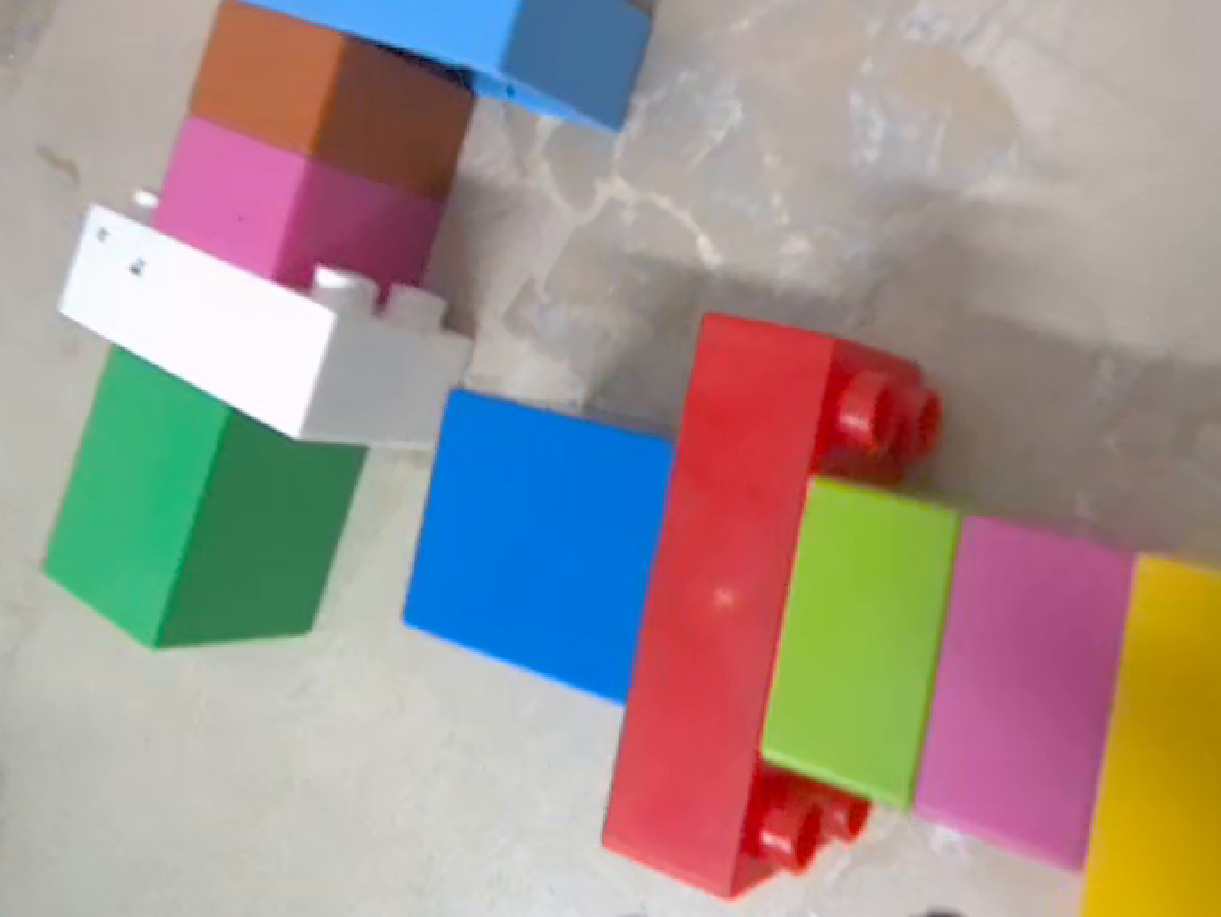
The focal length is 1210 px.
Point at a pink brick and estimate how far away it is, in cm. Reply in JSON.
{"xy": [1037, 593], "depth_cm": 13.2}
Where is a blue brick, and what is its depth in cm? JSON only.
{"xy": [546, 482], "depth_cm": 16.4}
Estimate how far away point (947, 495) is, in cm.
17.2
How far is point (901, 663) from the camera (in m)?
0.138
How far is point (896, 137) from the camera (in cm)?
18.4
